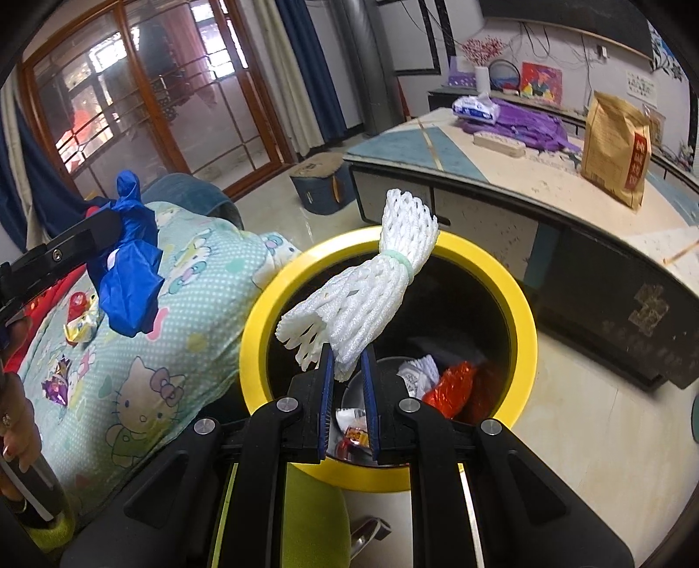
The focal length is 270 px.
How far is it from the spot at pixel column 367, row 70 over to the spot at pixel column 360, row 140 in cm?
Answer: Around 65.3 centimetres, point to point.
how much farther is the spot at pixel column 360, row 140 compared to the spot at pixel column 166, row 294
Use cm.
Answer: By about 187.0 centimetres.
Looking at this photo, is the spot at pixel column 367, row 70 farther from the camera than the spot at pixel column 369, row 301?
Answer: Yes
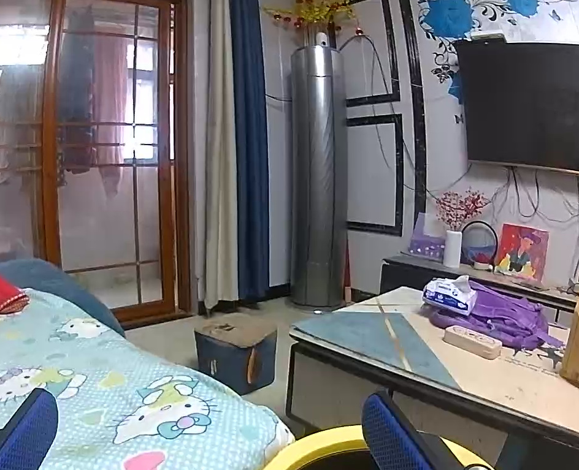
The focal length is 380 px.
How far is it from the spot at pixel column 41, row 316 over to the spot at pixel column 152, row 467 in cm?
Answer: Around 44.9 centimetres, point to point.
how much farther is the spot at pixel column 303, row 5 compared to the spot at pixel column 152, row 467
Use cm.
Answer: By about 233.6 centimetres.
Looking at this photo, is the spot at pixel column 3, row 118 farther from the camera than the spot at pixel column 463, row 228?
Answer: No
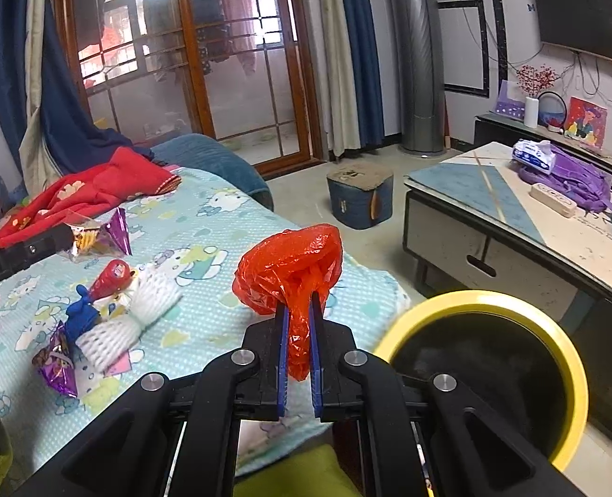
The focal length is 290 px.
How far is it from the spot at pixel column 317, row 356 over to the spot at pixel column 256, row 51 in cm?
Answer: Around 219.0 centimetres, point to point.
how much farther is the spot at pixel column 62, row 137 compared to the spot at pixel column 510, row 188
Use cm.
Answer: By about 29.9 centimetres.
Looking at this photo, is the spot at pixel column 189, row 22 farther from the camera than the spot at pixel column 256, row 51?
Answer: No
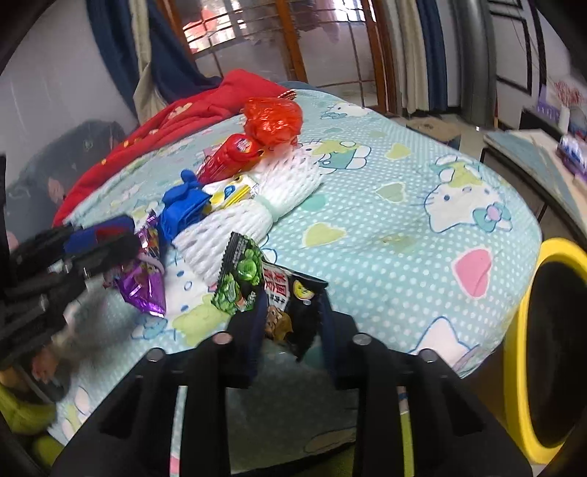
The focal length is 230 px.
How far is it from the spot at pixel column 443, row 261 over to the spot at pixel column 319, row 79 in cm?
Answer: Around 197.9 centimetres, point to point.
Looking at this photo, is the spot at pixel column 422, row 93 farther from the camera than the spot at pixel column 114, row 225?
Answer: Yes
